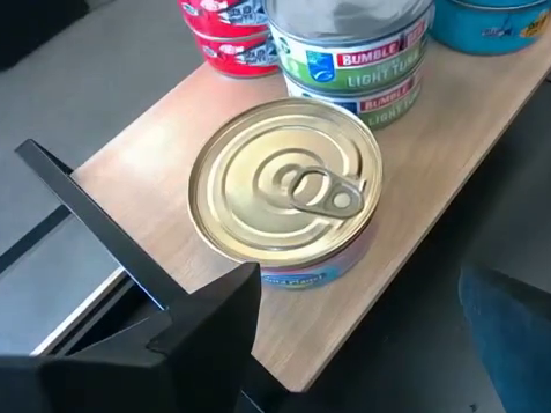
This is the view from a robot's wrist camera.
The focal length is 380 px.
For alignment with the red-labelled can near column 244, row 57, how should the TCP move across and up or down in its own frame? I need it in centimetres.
To center the red-labelled can near column 244, row 57 on the tool axis, the gripper moves 6.5 centimetres to the left and 6.7 centimetres up.
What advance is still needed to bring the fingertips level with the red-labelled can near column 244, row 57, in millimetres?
The red-labelled can near column 244, row 57: 163 millimetres.
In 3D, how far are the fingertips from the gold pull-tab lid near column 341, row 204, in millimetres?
Around 50 millimetres to the gold pull-tab lid near column 341, row 204.
